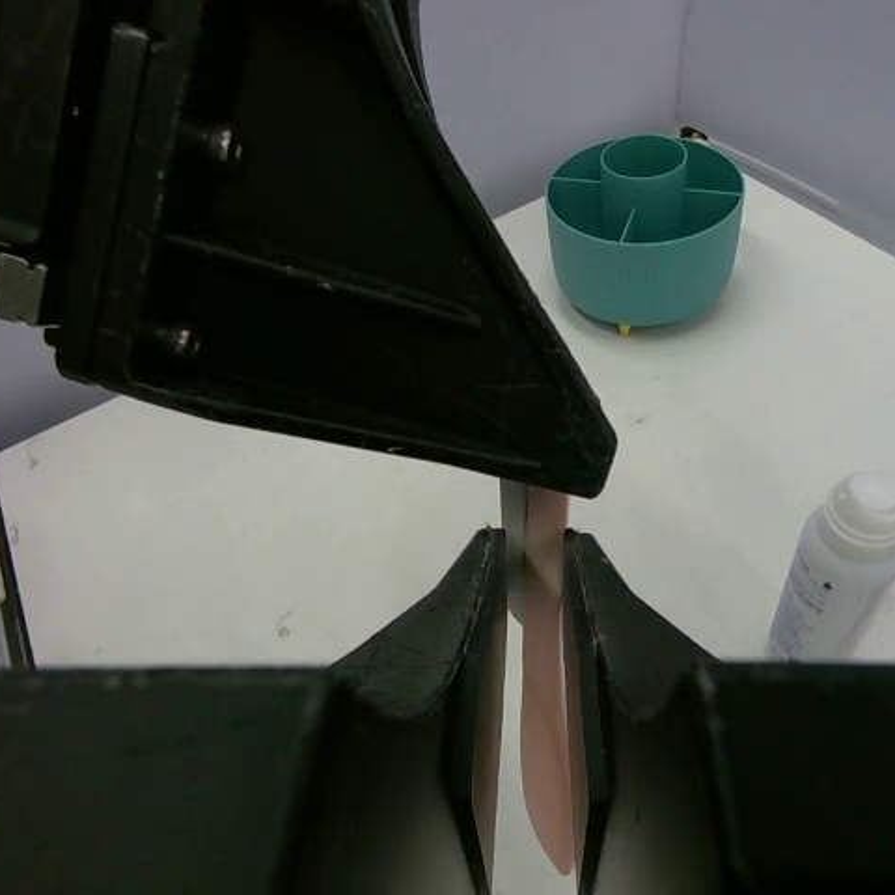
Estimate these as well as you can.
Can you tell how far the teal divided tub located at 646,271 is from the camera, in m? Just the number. 0.521
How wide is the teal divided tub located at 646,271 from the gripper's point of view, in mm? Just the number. 139
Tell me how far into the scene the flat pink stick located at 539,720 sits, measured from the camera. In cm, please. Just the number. 15.0
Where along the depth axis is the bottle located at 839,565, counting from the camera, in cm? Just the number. 30.2
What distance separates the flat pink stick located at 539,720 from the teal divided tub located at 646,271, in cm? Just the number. 42.0
